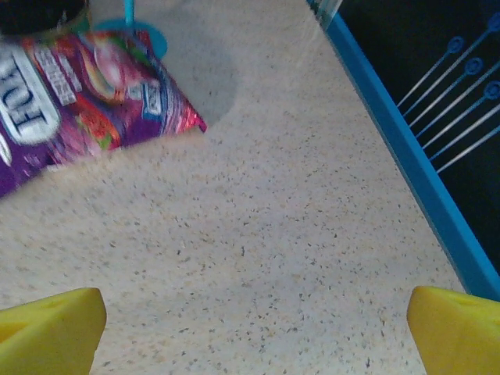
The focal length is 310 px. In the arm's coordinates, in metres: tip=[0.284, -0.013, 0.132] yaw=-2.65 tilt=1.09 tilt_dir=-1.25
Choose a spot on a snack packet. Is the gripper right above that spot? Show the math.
Snack packet: pixel (70, 86)
Where the gripper would land: (198, 353)
Error right in the picture ≈ -0.116 m
Error up in the picture ≈ 0.167 m
Picture right, in the arm's axes = (cos(yaw), sin(yaw)) = (cos(-2.65), sin(-2.65)) = (-0.882, -0.472)
Picture up, in the arm's axes = (-sin(yaw), cos(yaw)) = (0.472, -0.882)
Move = error right · picture right + error up · picture up = -0.116 · (-0.882, -0.472) + 0.167 · (0.472, -0.882) = (0.181, -0.093) m
Target = tip + move = (0.284, -0.013) + (0.181, -0.093) = (0.465, -0.106) m
Distance to move = √(0.181² + (-0.093)²) = 0.203 m
Lined up (within 0.02 m)? 0.203 ≥ 0.02, so no
